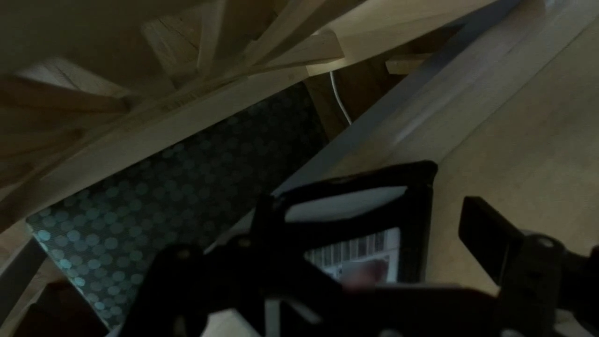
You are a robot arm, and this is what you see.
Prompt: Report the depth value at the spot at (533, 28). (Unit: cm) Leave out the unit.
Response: 19.7

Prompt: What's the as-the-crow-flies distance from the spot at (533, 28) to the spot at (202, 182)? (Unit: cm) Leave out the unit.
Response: 37.7

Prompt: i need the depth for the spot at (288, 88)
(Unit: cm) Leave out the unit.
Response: 50.3

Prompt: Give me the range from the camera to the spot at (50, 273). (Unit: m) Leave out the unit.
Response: 0.792

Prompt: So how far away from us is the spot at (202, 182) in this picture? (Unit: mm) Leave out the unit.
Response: 449

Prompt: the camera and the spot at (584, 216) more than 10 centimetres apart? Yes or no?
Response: yes

